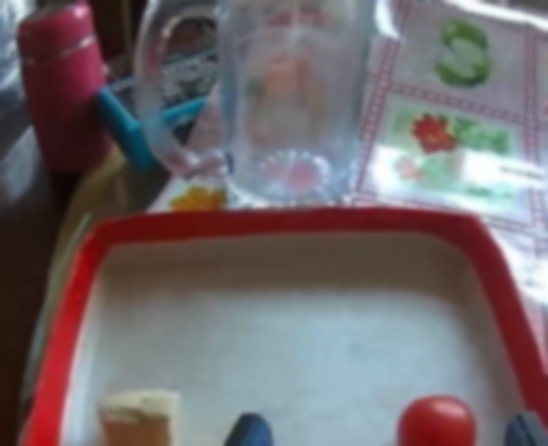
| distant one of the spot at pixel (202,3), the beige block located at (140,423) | The spot at pixel (202,3) |
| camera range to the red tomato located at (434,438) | 15.4cm |
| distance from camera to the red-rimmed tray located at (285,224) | 24.8cm |
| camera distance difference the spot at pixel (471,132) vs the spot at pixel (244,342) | 12.3cm |
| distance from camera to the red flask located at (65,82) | 34.2cm |
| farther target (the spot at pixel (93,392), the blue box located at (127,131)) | The blue box located at (127,131) |
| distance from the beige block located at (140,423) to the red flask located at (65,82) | 27.8cm |
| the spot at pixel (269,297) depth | 23.5cm |
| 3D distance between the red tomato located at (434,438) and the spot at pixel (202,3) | 20.4cm |
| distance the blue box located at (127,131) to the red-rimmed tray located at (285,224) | 13.4cm |
